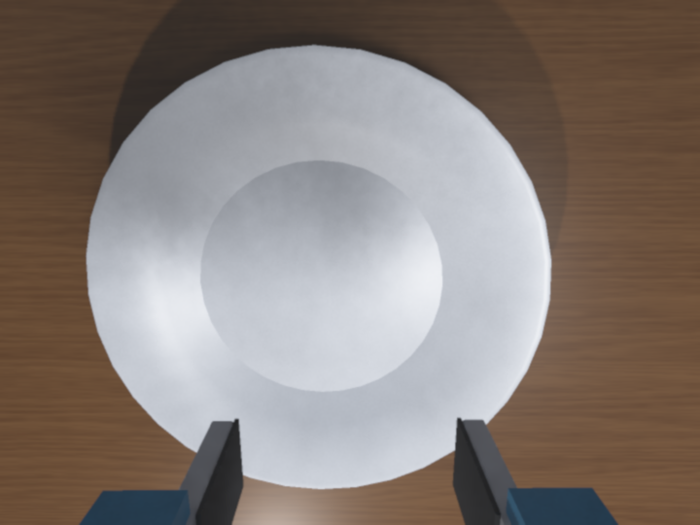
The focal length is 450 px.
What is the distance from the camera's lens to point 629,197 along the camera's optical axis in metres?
0.21

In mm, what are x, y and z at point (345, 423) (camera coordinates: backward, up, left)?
(-235, -83, 2)

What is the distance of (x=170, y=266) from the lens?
21.5 centimetres

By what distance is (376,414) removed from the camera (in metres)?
0.23

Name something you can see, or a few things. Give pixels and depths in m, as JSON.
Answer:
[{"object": "plate", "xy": [319, 264], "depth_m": 0.219}]

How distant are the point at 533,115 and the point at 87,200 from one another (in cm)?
21.1

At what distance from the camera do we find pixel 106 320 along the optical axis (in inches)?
8.22

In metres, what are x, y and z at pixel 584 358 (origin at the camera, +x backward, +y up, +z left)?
(-0.234, -0.050, -0.121)

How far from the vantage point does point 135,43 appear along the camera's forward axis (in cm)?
19.8

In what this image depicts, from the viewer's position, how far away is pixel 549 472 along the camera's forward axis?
0.25 m

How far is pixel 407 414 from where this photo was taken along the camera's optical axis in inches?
9.07

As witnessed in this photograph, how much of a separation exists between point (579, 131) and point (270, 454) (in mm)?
215

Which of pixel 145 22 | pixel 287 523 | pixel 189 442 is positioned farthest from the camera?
pixel 287 523

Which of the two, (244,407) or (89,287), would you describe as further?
(244,407)

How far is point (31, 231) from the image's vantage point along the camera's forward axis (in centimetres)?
22.1

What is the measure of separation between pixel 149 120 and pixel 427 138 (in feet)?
0.38

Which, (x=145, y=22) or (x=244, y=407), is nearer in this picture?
(x=145, y=22)

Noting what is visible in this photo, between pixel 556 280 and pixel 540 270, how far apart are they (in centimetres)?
3.1
